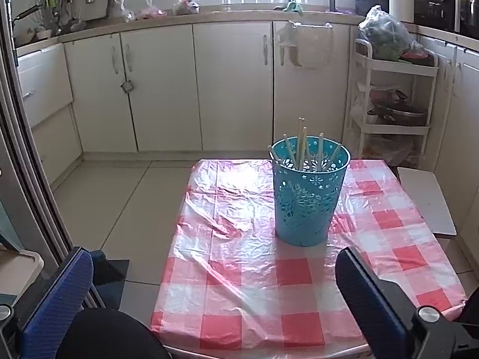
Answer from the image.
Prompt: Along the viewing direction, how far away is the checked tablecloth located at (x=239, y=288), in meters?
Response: 0.428 meters

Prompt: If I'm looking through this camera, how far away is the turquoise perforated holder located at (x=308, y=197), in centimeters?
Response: 43.8 centimeters

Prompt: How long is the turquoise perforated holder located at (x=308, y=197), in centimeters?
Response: 19.6 centimeters

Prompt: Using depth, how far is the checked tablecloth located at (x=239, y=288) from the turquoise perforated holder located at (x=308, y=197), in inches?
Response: 6.8 inches

